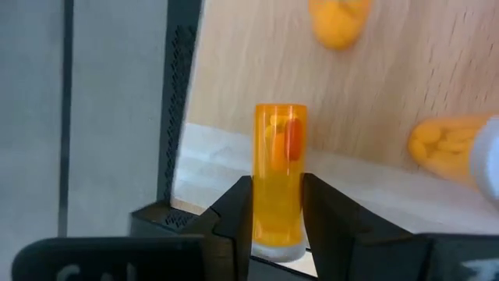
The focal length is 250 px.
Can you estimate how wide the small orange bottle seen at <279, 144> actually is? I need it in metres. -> about 0.019 metres
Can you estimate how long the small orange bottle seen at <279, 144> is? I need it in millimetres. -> about 61 millimetres
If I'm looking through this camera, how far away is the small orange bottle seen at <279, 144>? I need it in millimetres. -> about 96 millimetres
